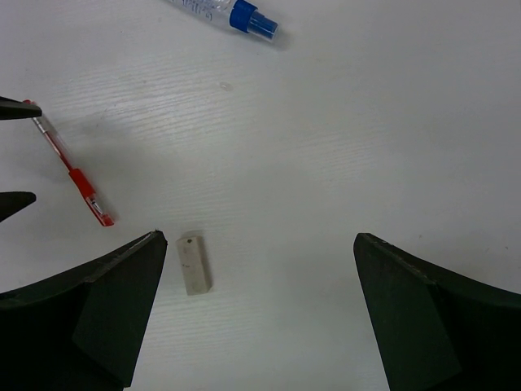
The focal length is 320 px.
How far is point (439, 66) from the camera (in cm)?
26.9
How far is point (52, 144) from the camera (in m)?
0.309
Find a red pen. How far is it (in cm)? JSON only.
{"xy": [45, 128], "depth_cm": 31.0}
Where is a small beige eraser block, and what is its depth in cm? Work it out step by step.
Position in the image: (190, 248)
Endpoints: (188, 238), (200, 293)
Size in the image = sqrt((200 - 188)^2 + (293 - 238)^2) = 56 px
True size ≈ 5.2 cm
Depth = focal length * true size / size in the image = 320 * 5.2 / 56 = 29.7 cm
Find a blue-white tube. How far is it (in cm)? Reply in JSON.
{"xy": [239, 15], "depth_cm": 26.1}
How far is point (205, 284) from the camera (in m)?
0.295
